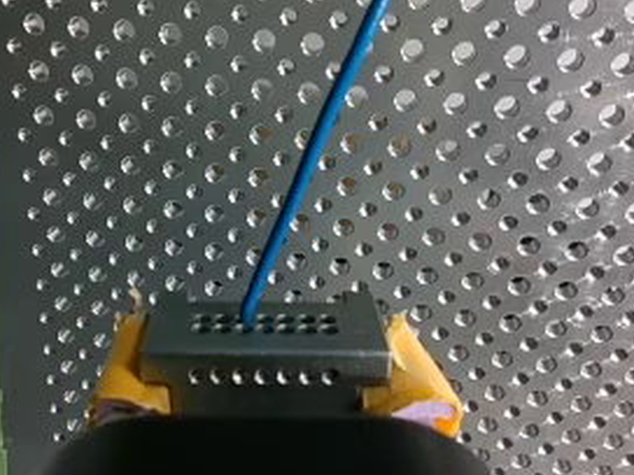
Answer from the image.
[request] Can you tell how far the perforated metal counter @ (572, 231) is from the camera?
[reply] 0.31 metres.
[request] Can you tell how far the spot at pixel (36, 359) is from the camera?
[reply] 0.37 metres.
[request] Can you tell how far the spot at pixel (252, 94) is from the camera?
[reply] 0.30 metres.
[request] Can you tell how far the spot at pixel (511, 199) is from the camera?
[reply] 0.31 metres.
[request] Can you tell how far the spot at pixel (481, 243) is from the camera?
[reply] 0.32 metres.
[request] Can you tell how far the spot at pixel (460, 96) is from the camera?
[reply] 0.30 metres.
